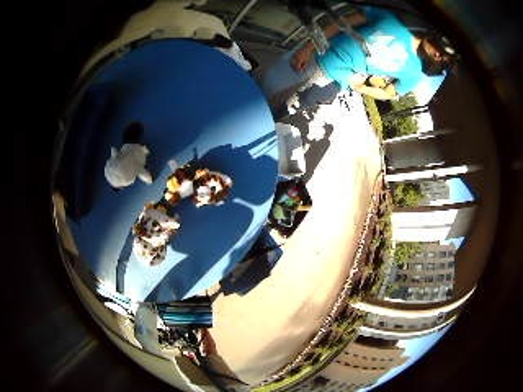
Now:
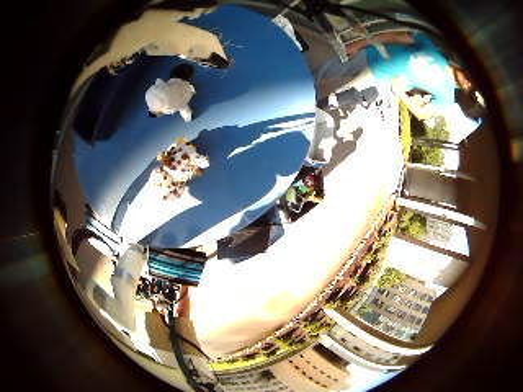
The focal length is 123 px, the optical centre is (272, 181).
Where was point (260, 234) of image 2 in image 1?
[259, 259]
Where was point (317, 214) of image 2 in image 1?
[310, 222]
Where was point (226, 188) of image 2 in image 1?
[205, 236]
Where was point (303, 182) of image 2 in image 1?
[287, 195]
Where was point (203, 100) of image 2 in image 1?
[159, 157]
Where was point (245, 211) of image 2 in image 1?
[232, 250]
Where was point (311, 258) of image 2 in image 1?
[319, 263]
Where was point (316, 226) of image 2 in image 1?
[313, 231]
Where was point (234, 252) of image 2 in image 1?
[238, 285]
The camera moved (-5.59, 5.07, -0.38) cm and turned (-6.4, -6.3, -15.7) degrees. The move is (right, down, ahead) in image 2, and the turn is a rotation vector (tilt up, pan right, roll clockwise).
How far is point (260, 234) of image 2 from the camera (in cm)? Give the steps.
In image 1: (259, 259)
Lens distortion: too large to triangulate
Depth ≈ 77.9 cm
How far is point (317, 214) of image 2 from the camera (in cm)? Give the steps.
In image 1: (310, 222)
Lens distortion: small
Without the rotation = (310, 222) rotated by (6.4, 6.3, 15.7) degrees = (313, 219)
Disparity in y = 219 - 214 = 5 px, too small to triangulate
Depth ≈ 193.4 cm
